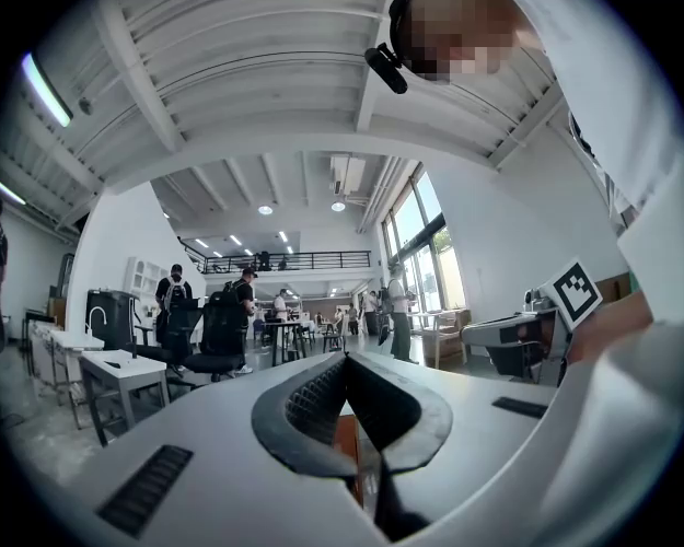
<question>Point 211,347 — depth?</question>
<answer>Approx. 1.53 m</answer>
<question>Is point 339,221 farther from the camera than point 459,151? (yes/no)</question>
<answer>Yes</answer>
<question>Can you see whether point 429,204 or point 262,130 is farther from the camera?</question>
<answer>Point 429,204</answer>
<question>Give the 3D distance separating point 437,305 and point 211,347.</question>
<answer>Approx. 4.69 m</answer>
<question>Which of point 448,188 or point 437,305 is the shorter distance from the camera?</question>
<answer>Point 448,188</answer>
